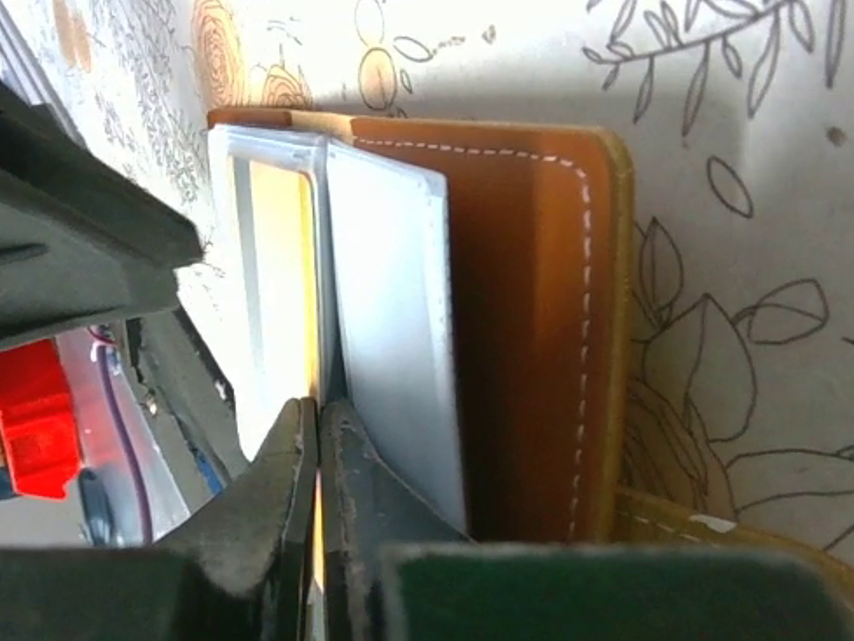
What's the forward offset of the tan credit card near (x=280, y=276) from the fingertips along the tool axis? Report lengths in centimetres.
Roughly 2.0 centimetres

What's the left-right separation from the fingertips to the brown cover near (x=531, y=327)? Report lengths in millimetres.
27 millimetres right

